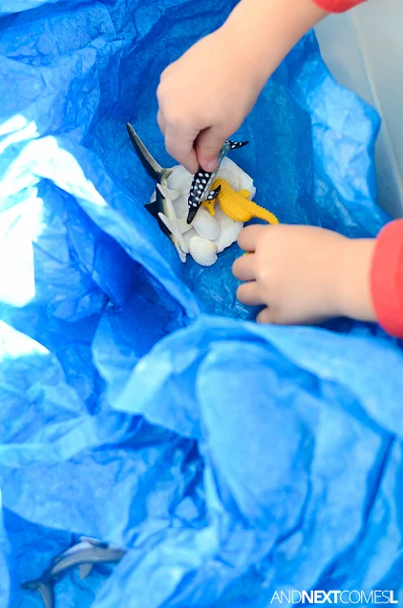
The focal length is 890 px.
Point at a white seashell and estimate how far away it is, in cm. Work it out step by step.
Location: (226, 230)
Edge pixels: (218, 205), (225, 248)
Apparent size = √((225 - 218)² + (248 - 205)²) = 44 px
True size ≈ 2.6 cm
Depth = focal length × true size / apparent size = 890 × 2.6 / 44 = 52.6 cm
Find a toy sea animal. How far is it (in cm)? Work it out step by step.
Location: (161, 195)
Edge pixels: (129, 123), (184, 261)
Apparent size = √((184 - 129)² + (261 - 123)²) = 149 px
True size ≈ 8.6 cm
Depth = focal length × true size / apparent size = 890 × 8.6 / 149 = 51.4 cm
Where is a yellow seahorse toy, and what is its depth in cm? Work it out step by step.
Location: (238, 204)
Edge pixels: (211, 187), (278, 222)
Apparent size = √((278 - 211)² + (222 - 187)²) = 76 px
True size ≈ 4.5 cm
Depth = focal length × true size / apparent size = 890 × 4.5 / 76 = 52.7 cm
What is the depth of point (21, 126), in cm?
49.9
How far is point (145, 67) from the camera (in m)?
0.55
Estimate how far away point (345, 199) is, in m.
0.49
